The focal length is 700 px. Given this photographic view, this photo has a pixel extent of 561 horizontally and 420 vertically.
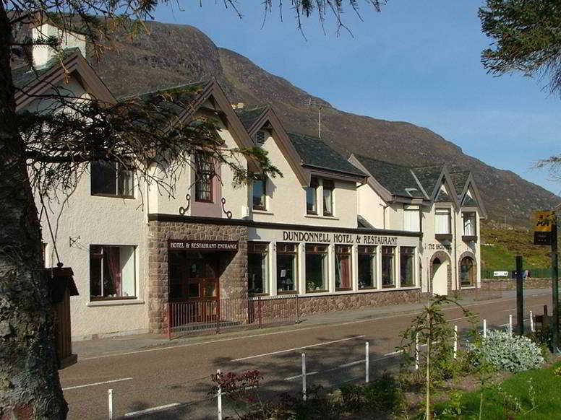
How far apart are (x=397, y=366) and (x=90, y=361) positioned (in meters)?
7.16

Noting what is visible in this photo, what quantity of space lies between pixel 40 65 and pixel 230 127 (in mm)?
6837

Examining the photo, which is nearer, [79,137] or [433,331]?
[79,137]

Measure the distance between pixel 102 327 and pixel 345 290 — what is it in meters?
14.0

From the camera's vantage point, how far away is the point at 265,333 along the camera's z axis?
22783mm

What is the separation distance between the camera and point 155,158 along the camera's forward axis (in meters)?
5.95

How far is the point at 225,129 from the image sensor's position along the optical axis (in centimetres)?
2488

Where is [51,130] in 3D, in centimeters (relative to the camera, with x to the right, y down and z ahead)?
(-174, -60, 534)

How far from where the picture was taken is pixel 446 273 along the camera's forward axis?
43926mm

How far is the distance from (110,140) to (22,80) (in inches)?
638

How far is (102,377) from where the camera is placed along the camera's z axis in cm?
1358

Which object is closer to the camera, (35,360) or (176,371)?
(35,360)

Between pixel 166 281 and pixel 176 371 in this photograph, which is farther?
pixel 166 281

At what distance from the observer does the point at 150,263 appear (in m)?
22.0

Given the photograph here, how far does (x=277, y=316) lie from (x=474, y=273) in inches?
932

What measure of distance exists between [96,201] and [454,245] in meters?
28.5

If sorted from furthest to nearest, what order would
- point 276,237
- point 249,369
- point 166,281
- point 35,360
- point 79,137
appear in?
point 276,237 → point 166,281 → point 249,369 → point 79,137 → point 35,360

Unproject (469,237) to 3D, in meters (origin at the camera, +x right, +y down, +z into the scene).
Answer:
(12.31, 1.81, 45.67)

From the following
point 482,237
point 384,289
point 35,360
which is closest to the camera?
point 35,360

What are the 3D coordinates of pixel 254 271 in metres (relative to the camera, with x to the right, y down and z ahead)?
(-0.99, 2.40, 27.22)

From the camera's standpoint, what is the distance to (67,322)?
19.5 feet

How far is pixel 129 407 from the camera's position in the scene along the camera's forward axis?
409 inches

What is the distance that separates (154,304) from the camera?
21829 mm
